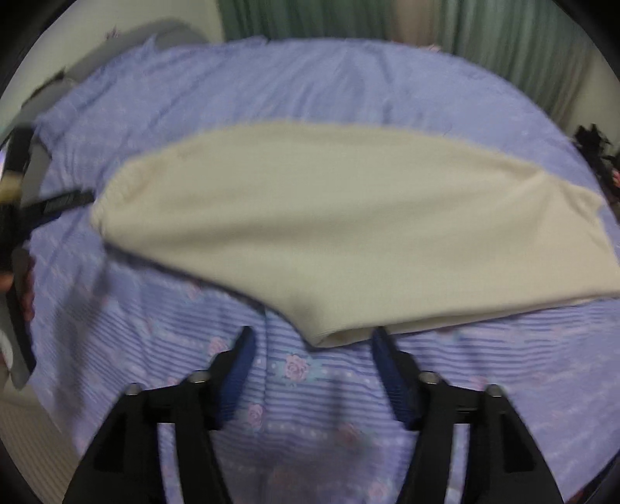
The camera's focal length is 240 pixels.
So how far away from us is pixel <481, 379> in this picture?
Around 5.9 in.
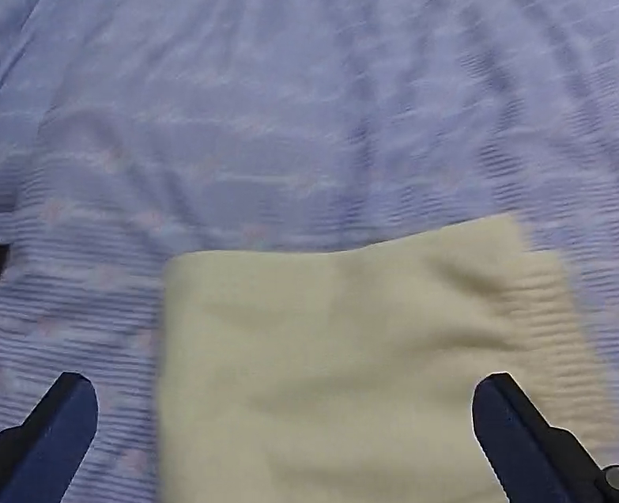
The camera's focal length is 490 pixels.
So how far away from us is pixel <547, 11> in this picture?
Around 22.1 in.
